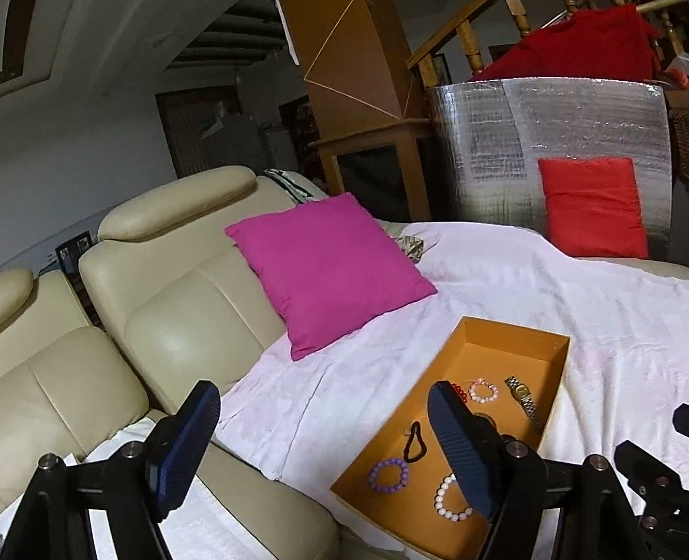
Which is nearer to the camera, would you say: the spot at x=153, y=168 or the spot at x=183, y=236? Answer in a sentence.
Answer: It looks like the spot at x=183, y=236 is nearer.
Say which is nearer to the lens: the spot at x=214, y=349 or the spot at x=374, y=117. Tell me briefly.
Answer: the spot at x=214, y=349
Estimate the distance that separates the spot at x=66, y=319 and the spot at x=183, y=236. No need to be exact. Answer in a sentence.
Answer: That's roughly 41 cm.
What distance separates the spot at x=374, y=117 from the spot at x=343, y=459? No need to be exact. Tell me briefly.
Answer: Roughly 111 cm in a straight line.
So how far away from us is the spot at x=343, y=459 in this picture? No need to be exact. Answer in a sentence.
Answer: It's 42 cm away.
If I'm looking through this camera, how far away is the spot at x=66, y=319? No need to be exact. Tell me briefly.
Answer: About 60 cm from the camera.
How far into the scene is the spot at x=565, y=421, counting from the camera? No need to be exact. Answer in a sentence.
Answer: The spot at x=565, y=421 sits about 34 cm away.
